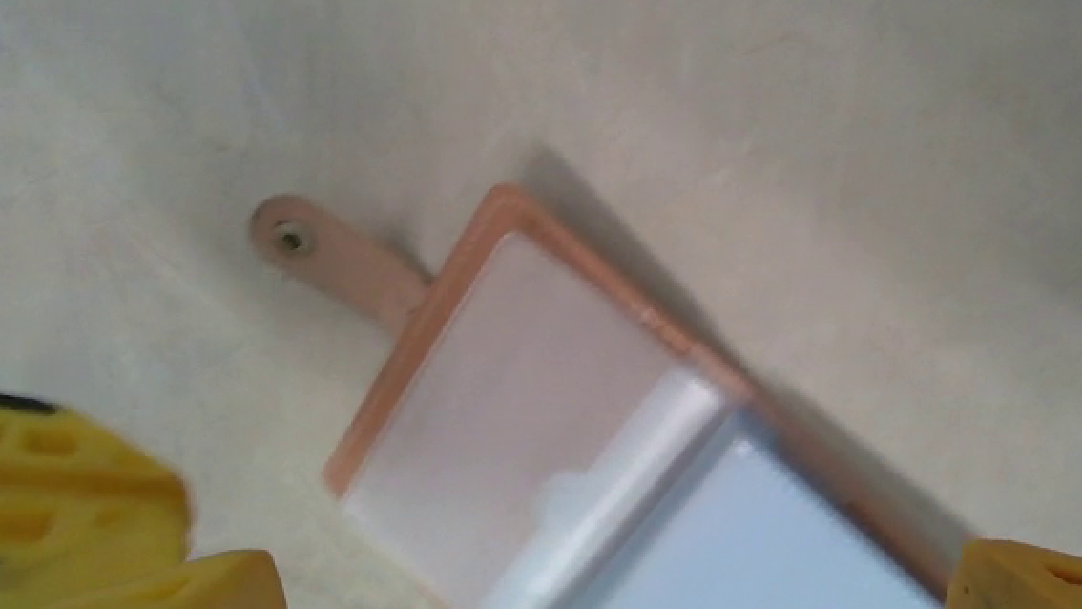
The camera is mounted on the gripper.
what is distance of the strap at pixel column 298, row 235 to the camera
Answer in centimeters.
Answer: Along the camera's viewing axis, the strap at pixel column 298, row 235 is 20.3 centimeters out.
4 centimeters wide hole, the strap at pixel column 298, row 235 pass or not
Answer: Yes
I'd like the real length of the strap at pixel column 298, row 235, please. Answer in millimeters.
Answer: The object referred to as the strap at pixel column 298, row 235 is roughly 50 millimeters long.
